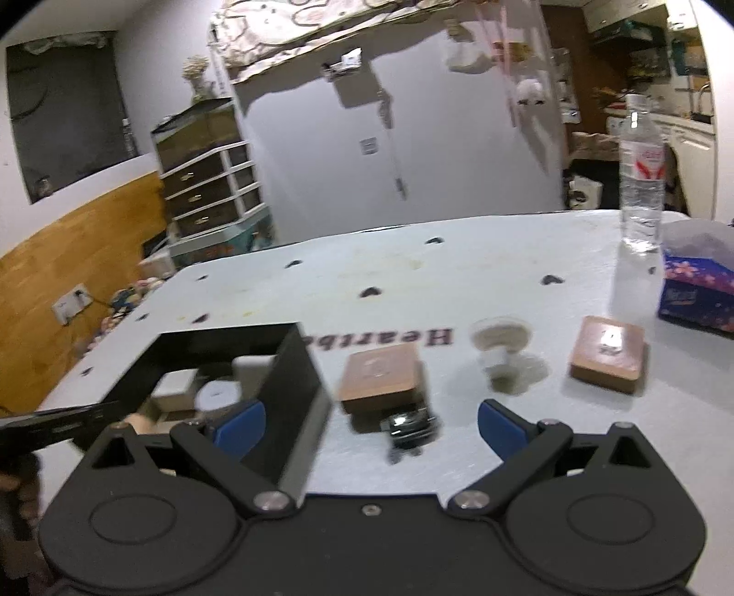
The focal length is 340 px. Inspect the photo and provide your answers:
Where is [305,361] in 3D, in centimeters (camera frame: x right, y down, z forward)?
(-5.9, 3.7, 28.6)

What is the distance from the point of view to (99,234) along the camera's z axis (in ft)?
3.28

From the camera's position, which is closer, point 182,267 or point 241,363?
point 241,363

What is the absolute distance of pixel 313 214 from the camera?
126.9 cm

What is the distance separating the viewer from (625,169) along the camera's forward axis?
0.34 metres

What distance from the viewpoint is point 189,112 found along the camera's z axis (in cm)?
92.4

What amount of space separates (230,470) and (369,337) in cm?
29.9

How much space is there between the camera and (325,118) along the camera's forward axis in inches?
41.25

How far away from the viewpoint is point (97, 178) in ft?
3.15

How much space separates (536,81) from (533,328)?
95.7 cm

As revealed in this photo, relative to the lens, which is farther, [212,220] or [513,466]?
[212,220]

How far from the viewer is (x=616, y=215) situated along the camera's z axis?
48.1cm

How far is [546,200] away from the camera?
102.9 cm

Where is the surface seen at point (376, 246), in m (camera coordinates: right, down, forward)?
(0.004, -0.122, 0.575)

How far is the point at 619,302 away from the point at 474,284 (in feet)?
0.58

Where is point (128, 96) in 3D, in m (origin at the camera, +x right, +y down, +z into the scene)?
(-1.184, -1.068, 1.053)

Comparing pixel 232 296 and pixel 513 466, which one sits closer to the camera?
pixel 513 466

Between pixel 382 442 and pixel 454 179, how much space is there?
104.7 cm

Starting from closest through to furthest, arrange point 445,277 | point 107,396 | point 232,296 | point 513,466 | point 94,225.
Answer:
point 513,466, point 107,396, point 445,277, point 232,296, point 94,225

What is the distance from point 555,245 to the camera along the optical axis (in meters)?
0.44

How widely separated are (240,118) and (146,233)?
650 millimetres

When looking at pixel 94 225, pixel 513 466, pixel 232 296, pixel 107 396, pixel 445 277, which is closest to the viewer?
pixel 513 466

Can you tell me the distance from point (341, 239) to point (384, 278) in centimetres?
22.2
